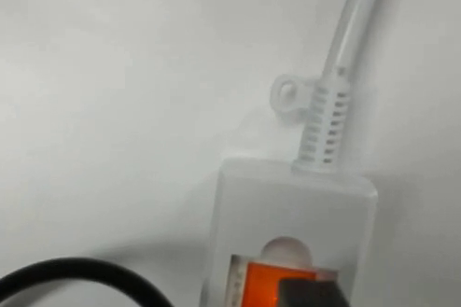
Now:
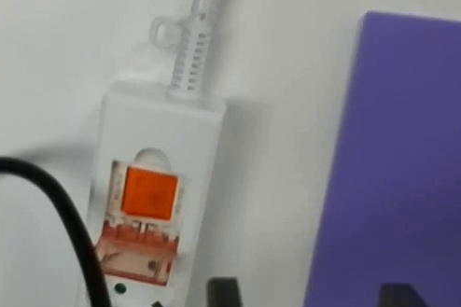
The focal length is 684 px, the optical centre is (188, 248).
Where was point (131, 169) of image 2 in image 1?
[253, 266]
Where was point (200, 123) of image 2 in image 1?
[350, 200]
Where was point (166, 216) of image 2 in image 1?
out of view
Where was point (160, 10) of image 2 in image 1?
[281, 69]
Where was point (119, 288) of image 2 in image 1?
out of view
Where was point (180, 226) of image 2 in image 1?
out of view
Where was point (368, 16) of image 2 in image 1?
out of view
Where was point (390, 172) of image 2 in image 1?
out of view
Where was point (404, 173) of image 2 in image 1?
out of view
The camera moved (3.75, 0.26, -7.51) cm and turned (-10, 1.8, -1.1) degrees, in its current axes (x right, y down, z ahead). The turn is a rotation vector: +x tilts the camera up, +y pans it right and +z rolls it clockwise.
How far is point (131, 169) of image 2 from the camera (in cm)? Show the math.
Match in image 1: (253, 266)
Lens distortion: small
Without the rotation = (253, 266) rotated by (10, -1.8, 1.1) degrees = (233, 147)
Parallax in x = 233 − 131 = 102 px
Pixels from centre = 233 − 188 = 45 px
Depth = (focal length × move right − pixels from centre × move ahead) ÷ parallax = (684 × 3.75 − 45 × (-7.51)) ÷ 102 = (2565 − (-337.95)) ÷ 102 = 2902.95 ÷ 102 = 28.5 cm
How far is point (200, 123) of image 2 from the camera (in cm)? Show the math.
Match in image 1: (350, 200)
Lens distortion: small
Without the rotation = (350, 200) rotated by (10, -1.8, 1.1) degrees = (334, 81)
Parallax in x = 334 − 200 = 134 px
Pixels from centre = 334 − 188 = 146 px
Depth = (focal length × move right − pixels from centre × move ahead) ÷ parallax = (684 × 3.75 − 146 × (-7.51)) ÷ 134 = (2565 − (-1096.46)) ÷ 134 = 3661.46 ÷ 134 = 27.3 cm
